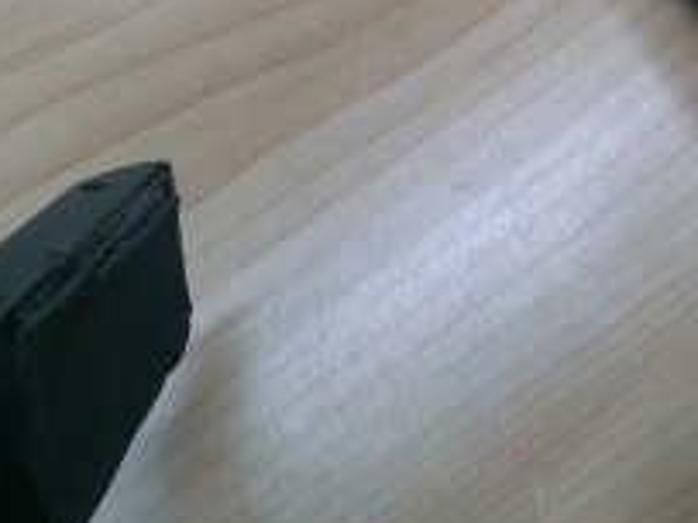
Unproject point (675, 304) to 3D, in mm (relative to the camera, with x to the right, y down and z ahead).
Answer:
(56, 7, 123)

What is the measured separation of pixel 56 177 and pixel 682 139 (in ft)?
0.375

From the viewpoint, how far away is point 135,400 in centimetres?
8.7

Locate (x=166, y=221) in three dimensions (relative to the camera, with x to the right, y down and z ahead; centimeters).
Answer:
(-2.2, -0.5, 9.3)

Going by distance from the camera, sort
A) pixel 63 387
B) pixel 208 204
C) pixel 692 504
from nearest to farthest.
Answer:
pixel 63 387
pixel 692 504
pixel 208 204

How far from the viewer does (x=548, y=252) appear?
127 millimetres

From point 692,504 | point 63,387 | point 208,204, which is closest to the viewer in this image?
point 63,387

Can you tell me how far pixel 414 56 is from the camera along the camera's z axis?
14.4cm

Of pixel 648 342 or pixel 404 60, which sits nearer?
pixel 648 342

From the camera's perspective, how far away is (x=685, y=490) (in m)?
0.112

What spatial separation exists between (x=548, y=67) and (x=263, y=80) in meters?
0.056

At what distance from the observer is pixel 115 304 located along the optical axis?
8.2cm

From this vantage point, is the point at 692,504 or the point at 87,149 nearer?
the point at 692,504

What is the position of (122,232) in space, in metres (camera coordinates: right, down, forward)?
(-0.024, -0.003, 0.084)

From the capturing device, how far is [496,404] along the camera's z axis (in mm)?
118

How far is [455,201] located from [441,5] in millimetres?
45

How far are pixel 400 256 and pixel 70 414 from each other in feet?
0.215

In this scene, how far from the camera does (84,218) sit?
0.273ft

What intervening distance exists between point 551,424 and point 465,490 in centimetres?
1.7

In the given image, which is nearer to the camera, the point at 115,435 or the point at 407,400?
the point at 115,435

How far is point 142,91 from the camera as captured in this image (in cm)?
14.2

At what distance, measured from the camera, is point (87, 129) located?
0.139m
